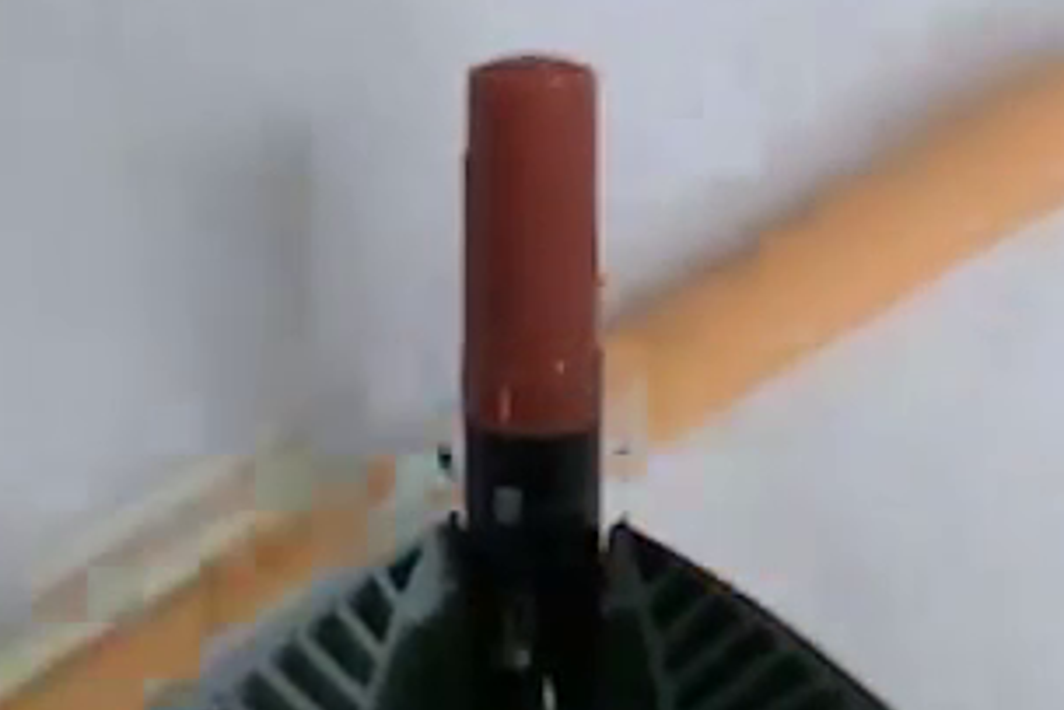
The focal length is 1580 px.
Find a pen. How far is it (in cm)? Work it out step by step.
Position in the image: (533, 232)
Edge pixels: (463, 591), (600, 591)
Span in the image = 600 - 463 = 137 px
Real span ≈ 1.0 cm
Distance = focal length * real span / span in the image = 1580 * 1.0 / 137 = 11.5 cm
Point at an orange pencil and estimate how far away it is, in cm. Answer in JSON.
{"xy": [873, 246], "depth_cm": 15.1}
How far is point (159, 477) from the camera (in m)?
0.150
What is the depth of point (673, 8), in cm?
14.6
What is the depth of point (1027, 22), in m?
0.150
